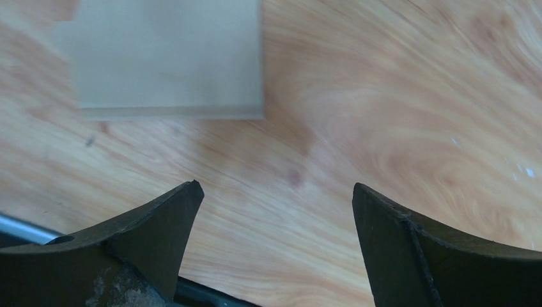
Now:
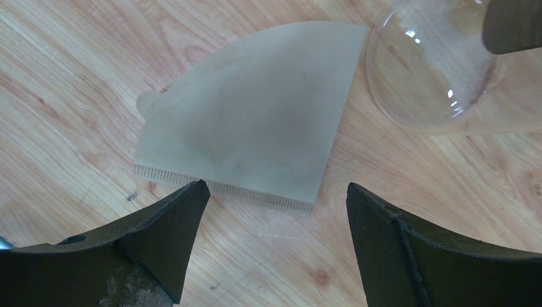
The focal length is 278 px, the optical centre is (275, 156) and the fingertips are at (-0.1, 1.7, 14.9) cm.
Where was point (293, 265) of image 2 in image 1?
[262, 172]
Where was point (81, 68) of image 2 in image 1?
out of view
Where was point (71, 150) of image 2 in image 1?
[18, 110]
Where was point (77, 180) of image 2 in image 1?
[34, 138]
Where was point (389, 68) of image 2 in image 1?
out of view
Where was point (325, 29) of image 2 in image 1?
out of view
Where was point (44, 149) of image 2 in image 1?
out of view
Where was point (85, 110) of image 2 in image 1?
[13, 66]
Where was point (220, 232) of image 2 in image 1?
[181, 154]
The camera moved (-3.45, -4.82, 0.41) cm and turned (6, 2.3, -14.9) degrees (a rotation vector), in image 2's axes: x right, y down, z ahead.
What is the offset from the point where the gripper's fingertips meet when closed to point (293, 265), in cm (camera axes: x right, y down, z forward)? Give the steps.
In image 1: (262, 172)
Lens distortion: small
Without the rotation = (262, 172) rotated by (-6, -2.3, 14.9) degrees = (243, 196)
Disparity in y = 196 - 265 = -69 px
Pixels from centre = 196 - 156 = 40 px
Depth = (focal length × move down - pixels from centre × move ahead) / disparity = (278 × (-4.82) - 40 × 0.41) / (-69) = (-1339.96 - 16.4) / (-69) = -1356.36 / (-69) = 19.7 cm
Right of the camera = (x - centre x) × depth / focal length = (293 - 275) × 19.7 / 278 = 1.3 cm
Down from the camera = (y - centre y) × depth / focal length = (265 - 156) × 19.7 / 278 = 7.7 cm
From the fingertips = (right, down, depth) - fingertips = (1.3, 7.7, 19.7) - (-0.1, 1.7, 14.9) = (1.4, 6.0, 4.8) cm
Between the fingers? no
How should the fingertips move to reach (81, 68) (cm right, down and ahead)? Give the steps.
In image 1: out of view, so can't triangulate
Depth by eye ≈ 15.3 cm
Right of the camera ≈ -10.9 cm
Down from the camera ≈ -4.9 cm
From the fingertips = (right, down, depth) - fingertips = (-10.9, -4.9, 15.3) - (-0.1, 1.7, 14.9) = (-10.8, -6.6, 0.4) cm
Between the fingers? no
